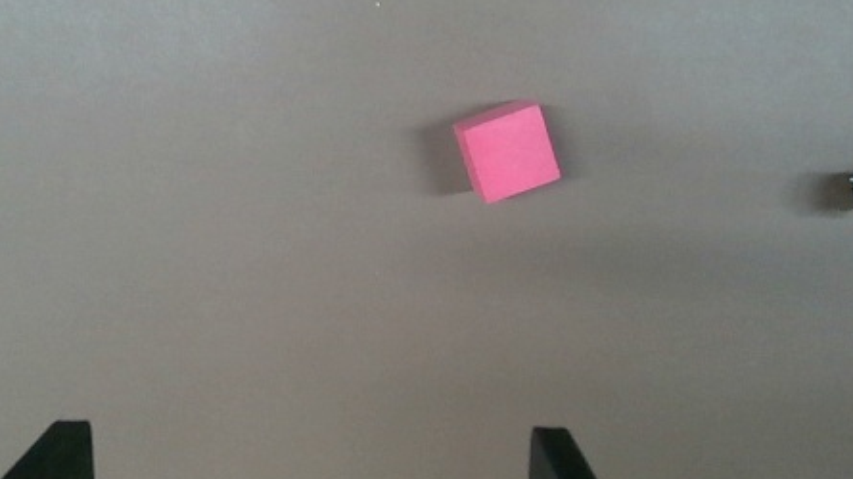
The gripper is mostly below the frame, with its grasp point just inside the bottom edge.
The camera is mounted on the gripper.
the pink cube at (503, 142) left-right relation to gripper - Right
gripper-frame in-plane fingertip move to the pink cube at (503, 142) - Right 0.117m, then up 0.062m
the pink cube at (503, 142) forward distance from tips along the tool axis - 0.394m
